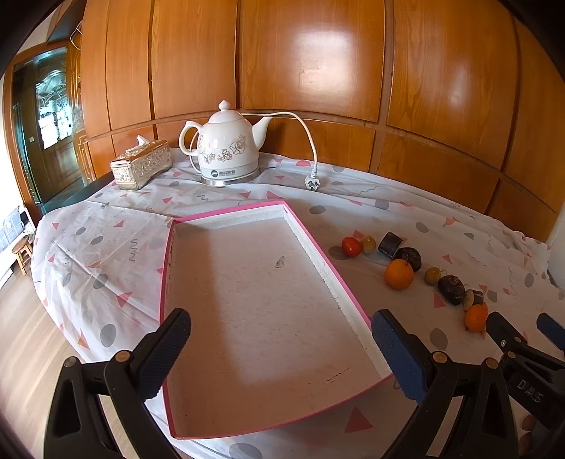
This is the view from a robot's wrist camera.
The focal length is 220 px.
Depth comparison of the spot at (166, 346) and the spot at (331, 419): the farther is the spot at (331, 419).
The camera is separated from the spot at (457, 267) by 29cm.
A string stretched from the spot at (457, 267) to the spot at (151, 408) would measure 47cm.
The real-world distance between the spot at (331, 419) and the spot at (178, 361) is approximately 15cm.
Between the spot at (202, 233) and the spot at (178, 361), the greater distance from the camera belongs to the spot at (202, 233).
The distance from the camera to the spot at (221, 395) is 15cm.
